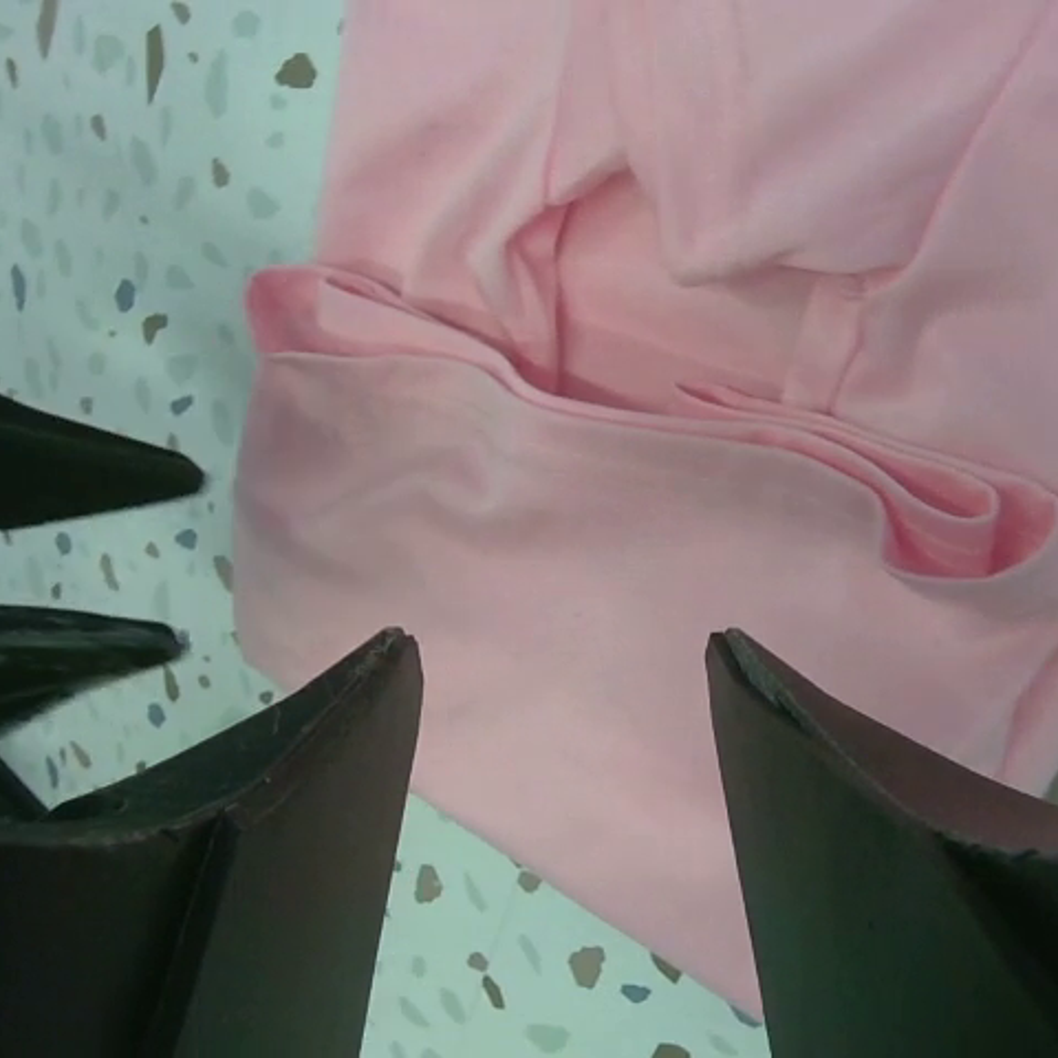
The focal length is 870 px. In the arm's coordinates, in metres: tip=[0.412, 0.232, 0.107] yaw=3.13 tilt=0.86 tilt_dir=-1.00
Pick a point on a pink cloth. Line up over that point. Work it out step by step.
Pink cloth: pixel (818, 325)
Going straight down, the gripper lands at: (749, 556)
Gap right in the picture ≈ 0.015 m
Gap up in the picture ≈ 0.057 m
Picture right, in the arm's axes = (cos(yaw), sin(yaw)) = (cos(3.13), sin(3.13)) = (-1.000, 0.012)
Picture up, in the arm's axes = (-sin(yaw), cos(yaw)) = (-0.012, -1.000)
Move = gap right × picture right + gap up × picture up = 0.015 × (-1.000, 0.012) + 0.057 × (-0.012, -1.000) = (-0.016, -0.057) m
New position = tip + move = (0.412, 0.232) + (-0.016, -0.057) = (0.396, 0.175) m
Distance to move = √((-0.016)² + (-0.057)²) = 0.059 m
Lined up already (within 0.02 m)? 0.059 ≥ 0.02, so no
